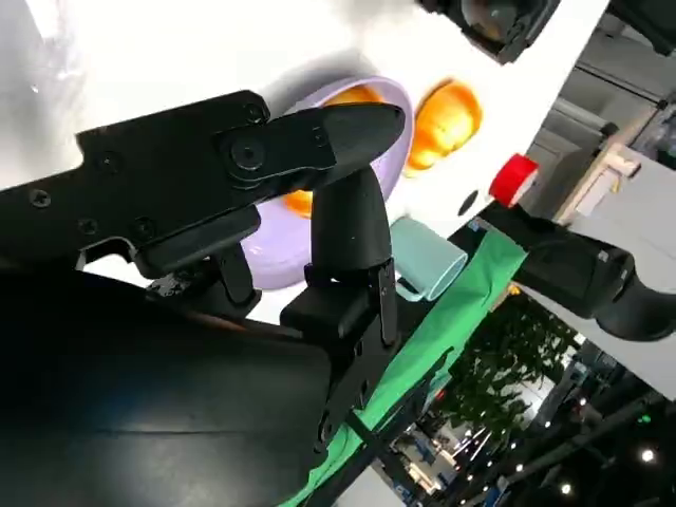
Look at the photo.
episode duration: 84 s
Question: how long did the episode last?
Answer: The episode lasted 84 s.

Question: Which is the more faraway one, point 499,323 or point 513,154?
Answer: point 499,323

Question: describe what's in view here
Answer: A black gripper reaches over a white tabletop with a light purple dish, some shiny orange items and a pale teal mug. A strip of green material runs along the table edge, with a red round object and another black arm nearby. The background is a dark indoor space with small lights and a leafy plant.

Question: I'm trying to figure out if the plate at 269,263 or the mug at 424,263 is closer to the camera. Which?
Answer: plate

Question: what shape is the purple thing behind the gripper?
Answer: Round, like a shallow dish

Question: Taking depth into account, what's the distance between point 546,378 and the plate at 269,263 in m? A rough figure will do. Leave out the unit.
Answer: 4.6

